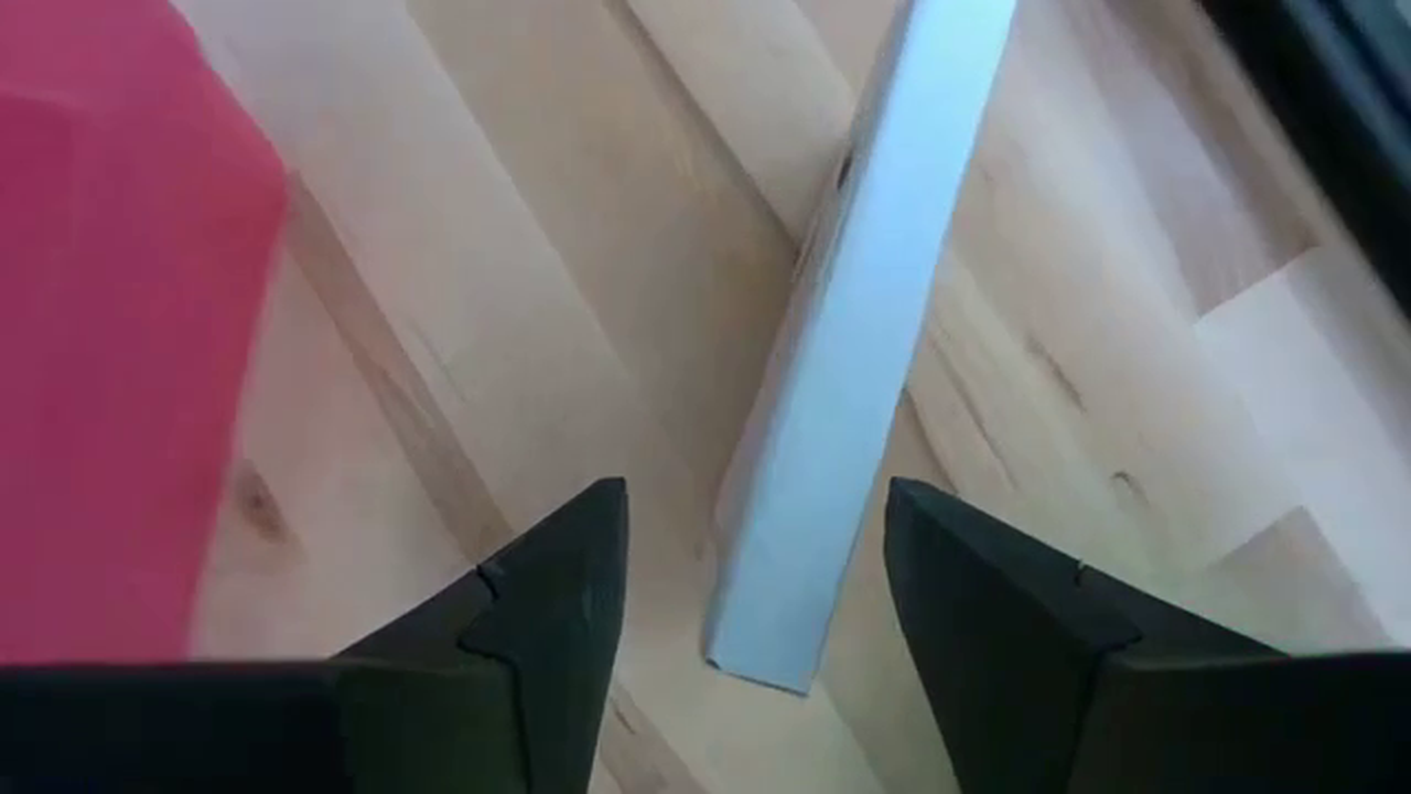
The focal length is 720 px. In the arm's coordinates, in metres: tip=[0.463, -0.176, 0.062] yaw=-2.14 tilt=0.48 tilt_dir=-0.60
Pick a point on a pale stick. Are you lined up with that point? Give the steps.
Pale stick: pixel (849, 362)
Where the gripper would land: (769, 517)
Gap right in the picture ≈ 0.008 m
Gap up in the picture ≈ 0.021 m
Picture right, in the arm's axes = (cos(yaw), sin(yaw)) = (cos(-2.14), sin(-2.14)) = (-0.539, -0.842)
Picture up, in the arm's axes = (-sin(yaw), cos(yaw)) = (0.842, -0.539)
Move = gap right * picture right + gap up * picture up = 0.008 * (-0.539, -0.842) + 0.021 * (0.842, -0.539) = (0.013, -0.018) m
New position = tip + move = (0.463, -0.176) + (0.013, -0.018) = (0.476, -0.194) m
Length of the move = sqrt(0.013^2 + (-0.018)^2) = 0.022 m
Lined up (within 0.02 m)? 0.022 >= 0.02, so no
